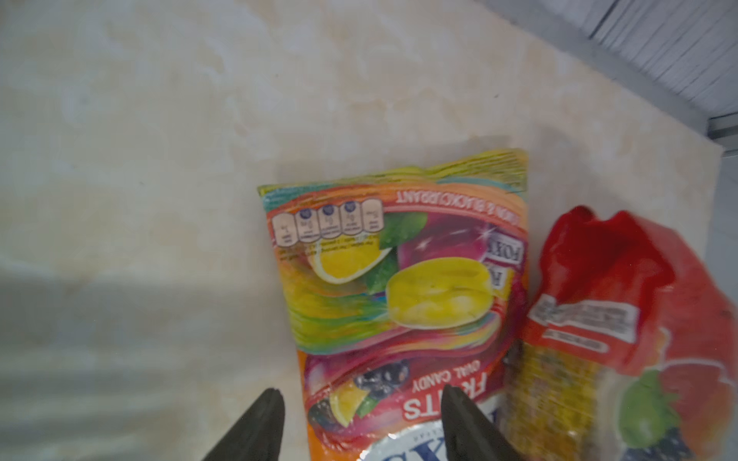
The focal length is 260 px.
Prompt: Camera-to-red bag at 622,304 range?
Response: That's 4 in.

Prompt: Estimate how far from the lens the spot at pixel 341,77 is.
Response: The camera is 4 in from the spot at pixel 341,77.

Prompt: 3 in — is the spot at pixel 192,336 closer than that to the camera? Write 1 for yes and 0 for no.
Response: 0

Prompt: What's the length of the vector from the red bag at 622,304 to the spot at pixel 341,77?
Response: 6 in or so.

